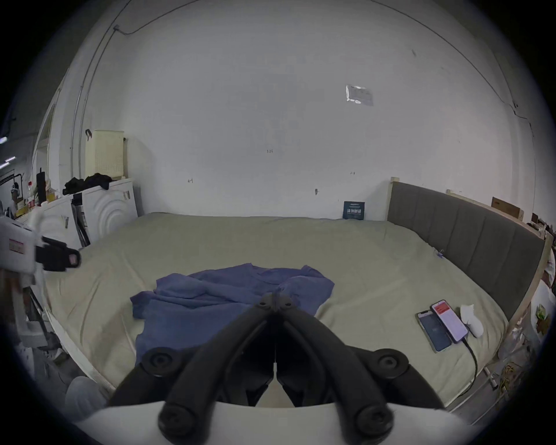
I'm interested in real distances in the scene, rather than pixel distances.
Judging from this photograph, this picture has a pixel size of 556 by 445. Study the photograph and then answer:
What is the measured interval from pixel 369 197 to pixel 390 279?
881 mm

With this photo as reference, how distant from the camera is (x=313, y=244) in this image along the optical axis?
75.5 cm

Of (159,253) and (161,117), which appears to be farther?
(161,117)

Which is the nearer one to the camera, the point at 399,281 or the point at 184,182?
the point at 399,281

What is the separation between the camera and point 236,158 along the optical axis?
113.5 cm

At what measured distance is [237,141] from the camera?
3.586 ft

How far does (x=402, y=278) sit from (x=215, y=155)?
4.422ft

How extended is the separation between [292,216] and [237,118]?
0.857 meters

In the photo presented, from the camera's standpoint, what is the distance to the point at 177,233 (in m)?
0.848

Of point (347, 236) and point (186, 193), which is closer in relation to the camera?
point (347, 236)

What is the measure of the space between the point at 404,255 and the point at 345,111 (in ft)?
3.430

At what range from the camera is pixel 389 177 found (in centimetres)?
111.4

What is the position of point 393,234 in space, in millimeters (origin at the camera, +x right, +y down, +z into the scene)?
(684, 70, 818)

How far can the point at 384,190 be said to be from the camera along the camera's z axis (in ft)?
3.780

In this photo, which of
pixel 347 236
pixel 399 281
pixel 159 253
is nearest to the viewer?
pixel 399 281

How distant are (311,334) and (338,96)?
54.97 inches

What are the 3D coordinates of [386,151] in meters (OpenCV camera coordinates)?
(0.862, -0.571, 1.048)

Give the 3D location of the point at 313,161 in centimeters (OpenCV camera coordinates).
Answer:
(25.3, -44.4, 111.8)

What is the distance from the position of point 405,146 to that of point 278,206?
120.6 centimetres

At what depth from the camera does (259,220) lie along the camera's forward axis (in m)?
1.130

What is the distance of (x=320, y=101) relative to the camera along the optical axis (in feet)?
3.171

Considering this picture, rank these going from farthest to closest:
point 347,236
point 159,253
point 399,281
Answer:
point 347,236, point 159,253, point 399,281

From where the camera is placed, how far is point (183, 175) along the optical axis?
1191 millimetres
